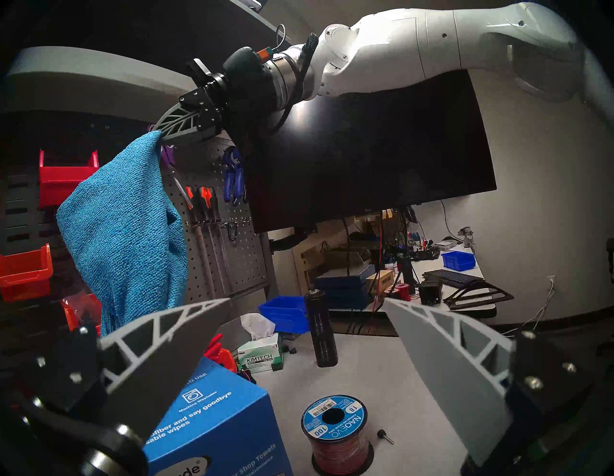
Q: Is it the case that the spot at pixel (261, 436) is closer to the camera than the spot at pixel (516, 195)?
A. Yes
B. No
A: A
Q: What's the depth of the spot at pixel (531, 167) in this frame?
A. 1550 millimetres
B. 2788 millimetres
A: A
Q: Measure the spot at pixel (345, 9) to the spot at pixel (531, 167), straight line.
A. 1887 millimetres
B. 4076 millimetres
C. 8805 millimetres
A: A
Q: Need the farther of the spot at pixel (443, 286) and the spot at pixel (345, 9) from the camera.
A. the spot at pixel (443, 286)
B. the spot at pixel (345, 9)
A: B
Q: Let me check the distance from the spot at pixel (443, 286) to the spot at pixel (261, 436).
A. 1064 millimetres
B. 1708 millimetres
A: A
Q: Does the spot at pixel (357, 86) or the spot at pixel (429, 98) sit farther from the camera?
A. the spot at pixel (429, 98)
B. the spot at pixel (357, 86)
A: A
